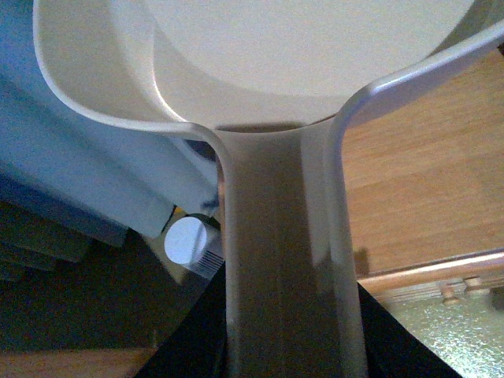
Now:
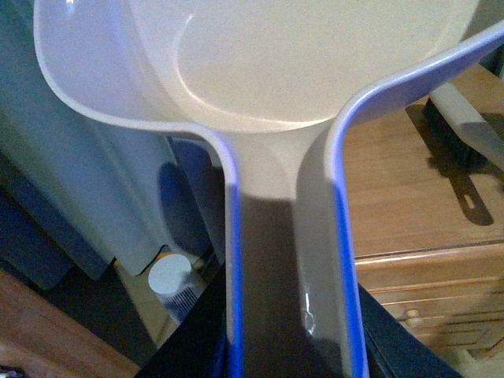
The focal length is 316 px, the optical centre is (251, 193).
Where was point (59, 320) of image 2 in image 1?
[57, 363]
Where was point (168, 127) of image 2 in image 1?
moved
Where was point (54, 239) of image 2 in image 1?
[61, 223]
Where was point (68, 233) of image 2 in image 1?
[72, 214]
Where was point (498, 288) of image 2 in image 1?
out of view
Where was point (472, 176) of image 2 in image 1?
out of view
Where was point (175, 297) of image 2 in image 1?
[196, 265]
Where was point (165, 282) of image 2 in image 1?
[183, 251]
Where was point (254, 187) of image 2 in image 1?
moved
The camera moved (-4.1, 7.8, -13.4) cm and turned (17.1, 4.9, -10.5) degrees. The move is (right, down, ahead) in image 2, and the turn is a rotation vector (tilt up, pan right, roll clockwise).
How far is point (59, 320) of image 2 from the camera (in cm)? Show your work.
Match in image 1: (57, 363)
Lens distortion: small
With the camera's turn undone = (57, 363) rotated by (-17.1, -4.9, 10.5) degrees = (-84, 474)
Disparity in y = 474 − 320 = 154 px
Pixels from centre = 474 − 193 = 281 px
Depth = (focal length × move down − pixels from centre × move ahead) / disparity = (316 × 7.8 − 281 × (-13.4)) / 154 = (2464.8 − (-3765.4)) / 154 = 6230.2 / 154 = 40.5 cm
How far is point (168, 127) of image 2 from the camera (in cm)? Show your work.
Match in image 1: it moved, so can't triangulate
Depth by eye ≈ 8.8 cm
